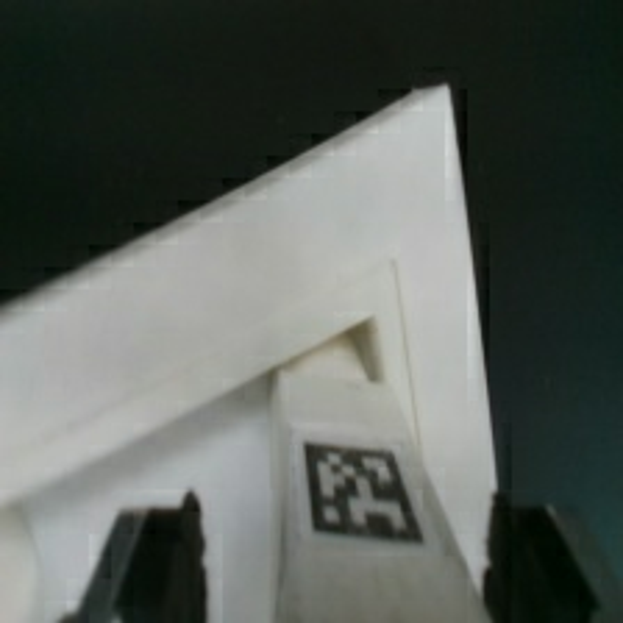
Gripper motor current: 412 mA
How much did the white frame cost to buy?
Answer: Can't tell from the photo.
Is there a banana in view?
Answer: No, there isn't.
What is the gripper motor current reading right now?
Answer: 412 mA
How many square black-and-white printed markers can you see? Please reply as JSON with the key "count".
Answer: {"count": 1}
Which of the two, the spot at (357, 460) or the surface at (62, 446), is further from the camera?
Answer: surface at (62, 446)
